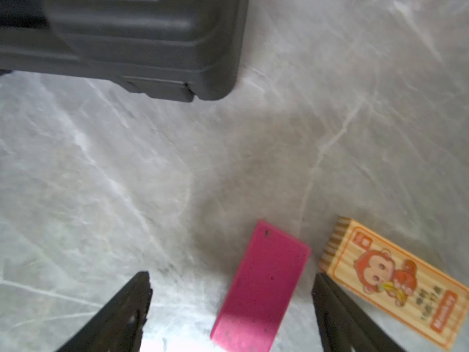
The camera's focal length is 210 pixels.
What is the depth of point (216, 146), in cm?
13.0
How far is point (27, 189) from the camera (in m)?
0.14
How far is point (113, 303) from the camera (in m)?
0.07
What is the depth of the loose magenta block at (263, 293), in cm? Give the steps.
Real size ≈ 2.9 cm
Edges: (232, 281), (288, 304)
Size in the image = √((288 − 232)² + (304 − 281)²) = 61 px
Distance = focal length × real size ÷ size in the image = 210 × 2.9 ÷ 61 = 10.0 cm
